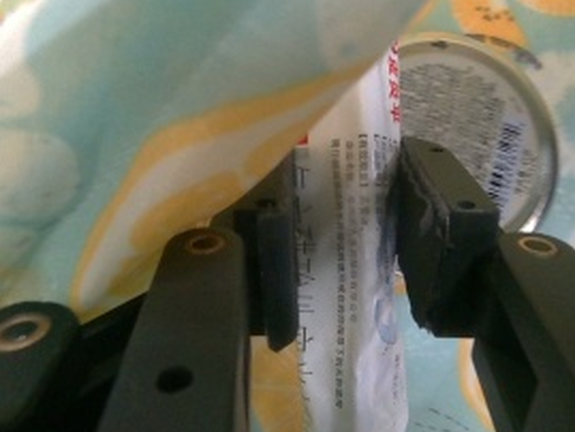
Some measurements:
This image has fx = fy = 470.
Operator: How much distance separates the camera from the small tub seen at <475, 114> in meters? Reply in plain English.
Robot: The depth at the small tub seen at <475, 114> is 0.127 m.
Operator: How far does the spot at <383, 364> lie from the point of view of this shot in meters? Reply in plain English.
Robot: Measured from the camera, the spot at <383, 364> is 0.102 m away.
Operator: Between the white printed packet seen at <353, 317> and the small tub seen at <475, 114>, how far is it in meters? Reply in plain English.
Robot: The vector from the small tub seen at <475, 114> to the white printed packet seen at <353, 317> has a length of 0.071 m.
Operator: Check whether the distance from the camera to the spot at <494, 244> is below 0.1 m. True or false?
Robot: true
